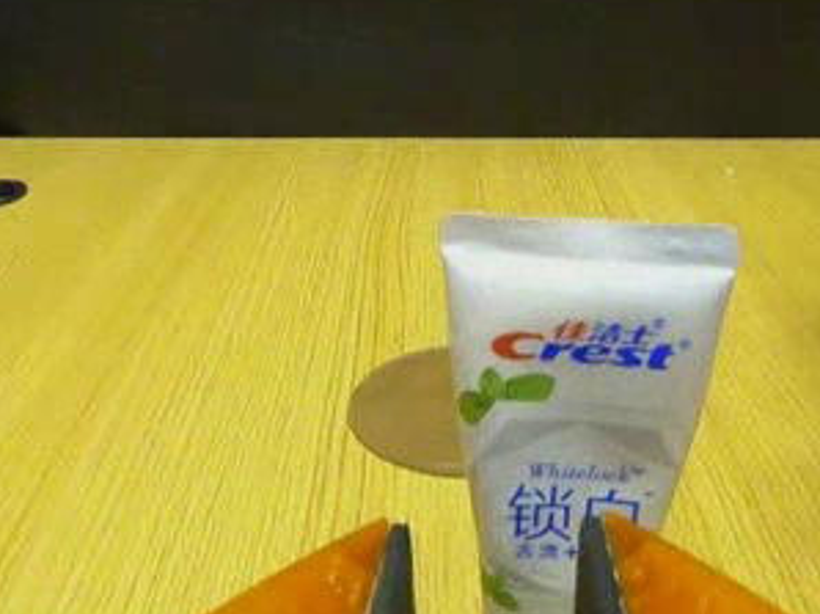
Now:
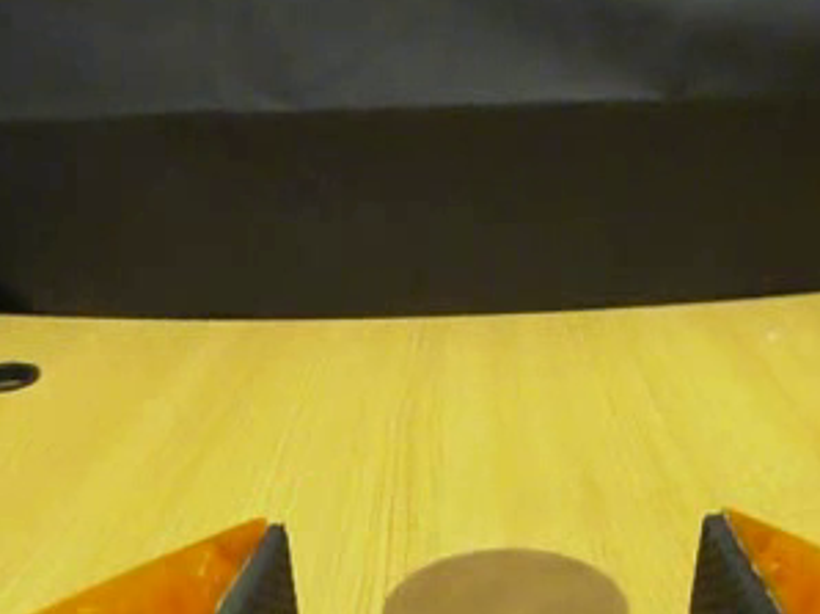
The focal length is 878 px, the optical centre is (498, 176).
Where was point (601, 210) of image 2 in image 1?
[569, 47]
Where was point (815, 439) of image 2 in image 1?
[763, 267]
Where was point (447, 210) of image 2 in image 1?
[422, 41]
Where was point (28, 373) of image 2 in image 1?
[15, 189]
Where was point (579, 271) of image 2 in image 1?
[545, 104]
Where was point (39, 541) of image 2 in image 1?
[32, 336]
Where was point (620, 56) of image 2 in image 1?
out of view
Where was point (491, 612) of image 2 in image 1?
[449, 403]
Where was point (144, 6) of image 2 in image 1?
out of view
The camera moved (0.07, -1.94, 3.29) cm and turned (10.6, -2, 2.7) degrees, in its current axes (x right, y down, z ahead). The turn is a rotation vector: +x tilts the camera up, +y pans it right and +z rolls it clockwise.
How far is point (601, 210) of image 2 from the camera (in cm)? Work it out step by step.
Match in image 1: (569, 47)
Lens distortion: too large to triangulate
Estimated depth ≈ 63.3 cm
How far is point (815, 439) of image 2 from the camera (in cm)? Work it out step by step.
Match in image 1: (763, 267)
Lens distortion: too large to triangulate
Estimated depth ≈ 41.7 cm
